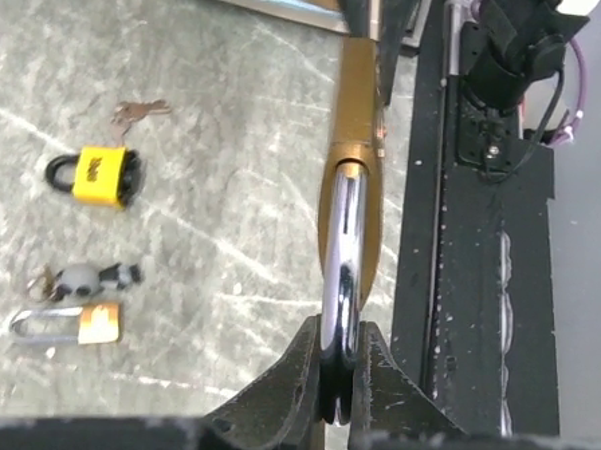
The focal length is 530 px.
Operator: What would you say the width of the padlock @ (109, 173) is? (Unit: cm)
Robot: 4.6 cm
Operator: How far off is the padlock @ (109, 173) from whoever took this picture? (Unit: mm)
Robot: 413 mm
